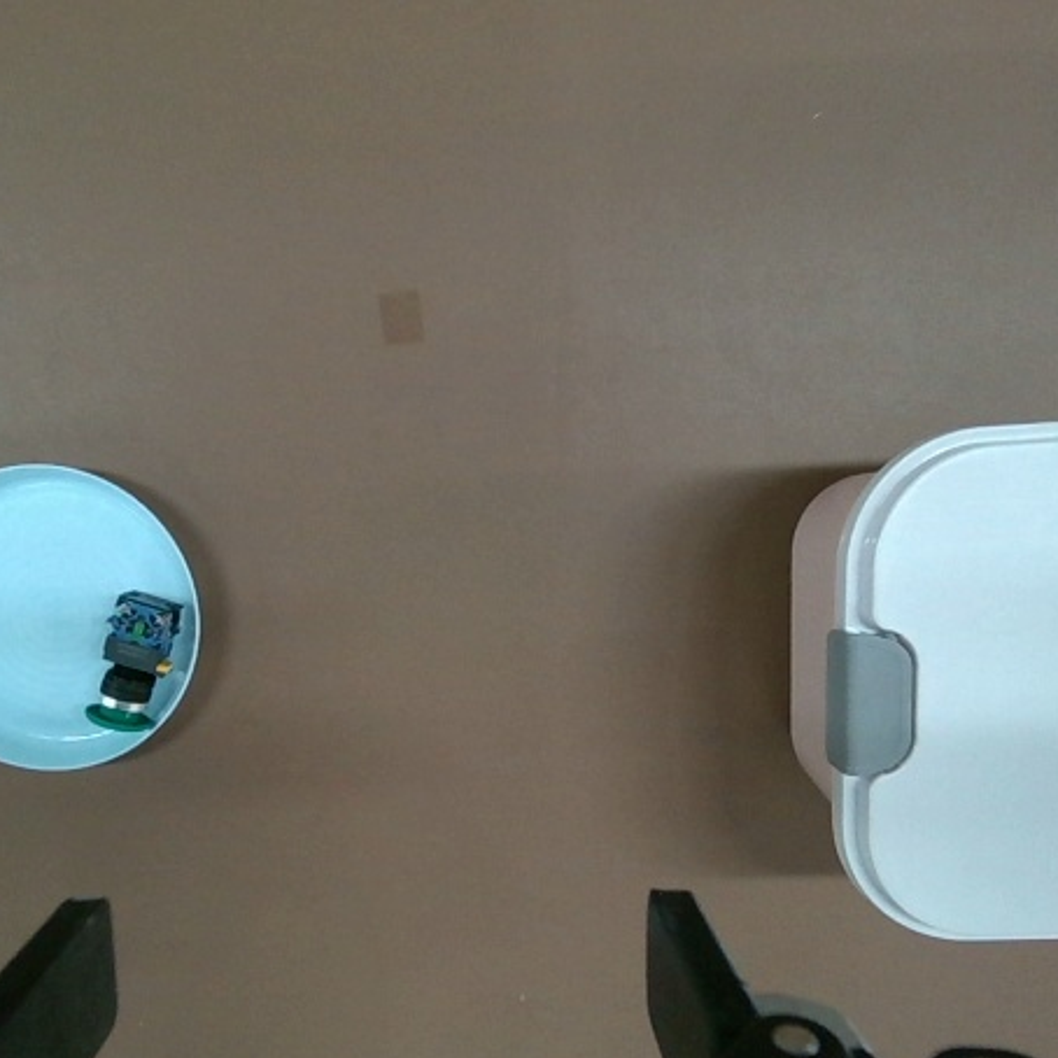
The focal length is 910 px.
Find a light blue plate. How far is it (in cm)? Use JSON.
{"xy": [12, 569], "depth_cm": 54.7}
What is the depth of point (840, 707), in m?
0.403
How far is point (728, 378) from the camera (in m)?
0.531
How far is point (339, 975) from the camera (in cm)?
57.8
